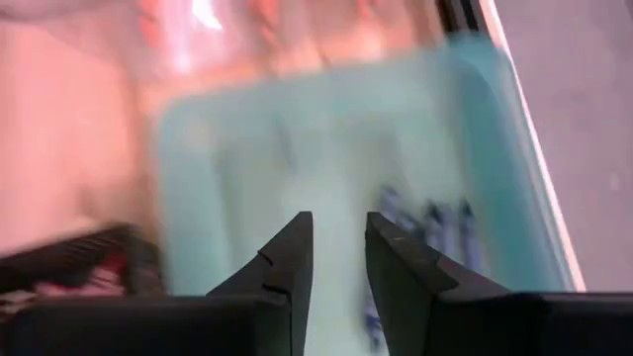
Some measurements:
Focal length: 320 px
The point at 118,43 is at a depth of 24.5 cm.
Measured from the camera, the closer of the point at 341,277 and the point at 17,57 is the point at 341,277.
The z-distance from the camera to the point at 227,82 is 23.8 cm.
The estimated depth of the point at 162,31 from the camera is 24.4 cm.
The camera sees the point at 363,206 at a depth of 21.9 cm.
The point at 184,289 lies at roughly 21.4 cm from the camera.
Measured in 3D, the distance from the point at 162,31 to the point at 118,43 is 3.6 cm.
